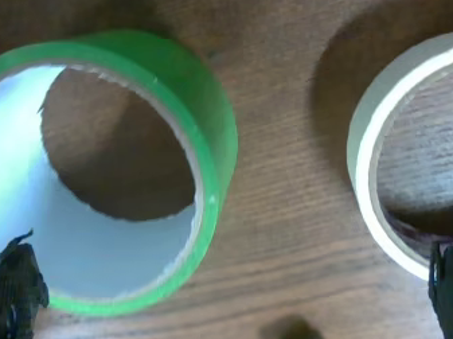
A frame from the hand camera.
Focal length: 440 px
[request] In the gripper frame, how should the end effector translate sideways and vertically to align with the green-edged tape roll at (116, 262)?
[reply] Left: 0.045 m and down: 0.046 m
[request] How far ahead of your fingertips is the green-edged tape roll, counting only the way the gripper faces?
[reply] 0.049 m
